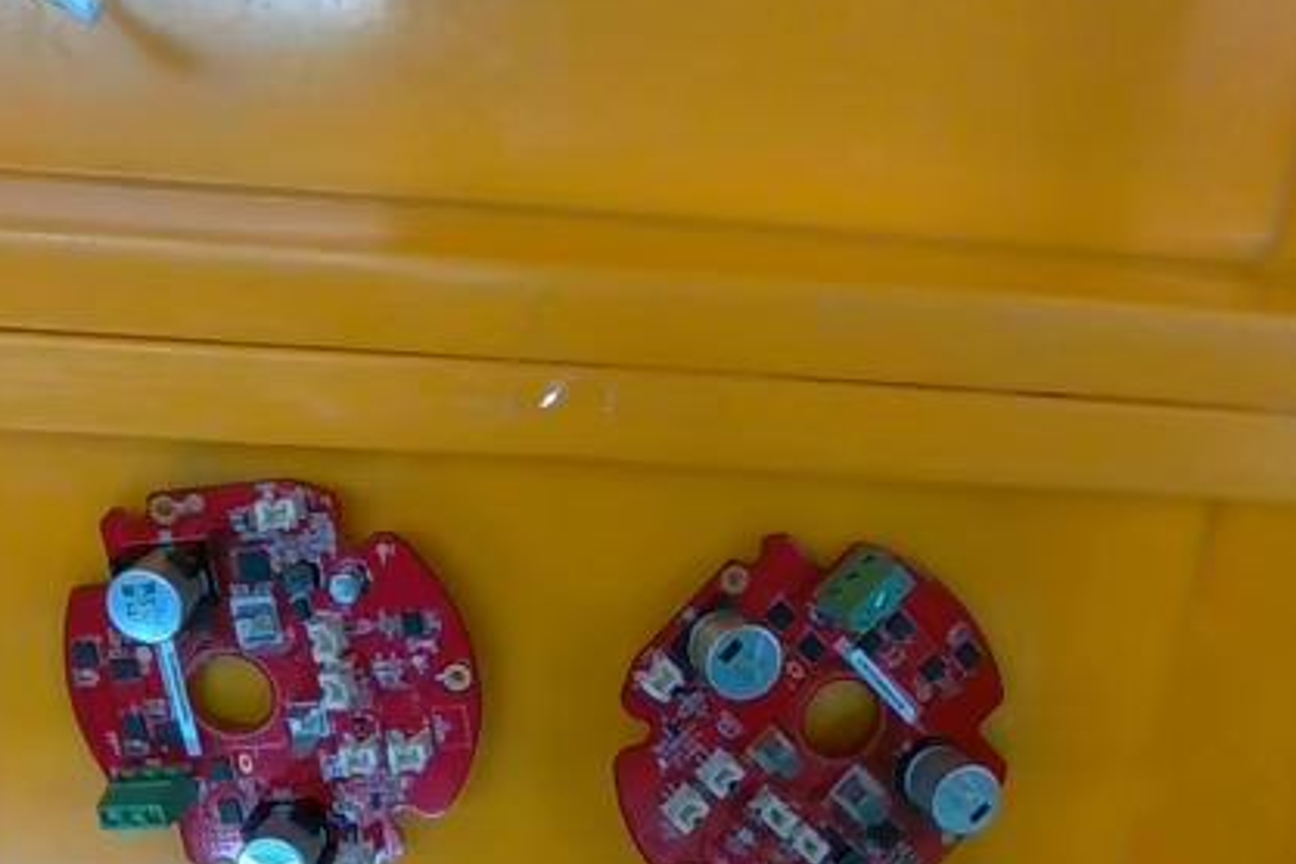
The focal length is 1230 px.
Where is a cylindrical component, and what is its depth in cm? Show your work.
Pixel: (943, 787)
Endpoints: (914, 753), (990, 822)
Size in the image = sqrt((990 - 914)**2 + (822 - 753)**2) = 103 px
Actual size ~ 2.2 cm
Depth = focal length * actual size / size in the image = 1230 * 2.2 / 103 = 26.3 cm
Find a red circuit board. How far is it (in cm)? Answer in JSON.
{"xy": [738, 812], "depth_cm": 27.4}
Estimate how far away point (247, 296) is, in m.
0.18
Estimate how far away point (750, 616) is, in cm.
26.4
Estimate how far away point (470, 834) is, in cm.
28.6
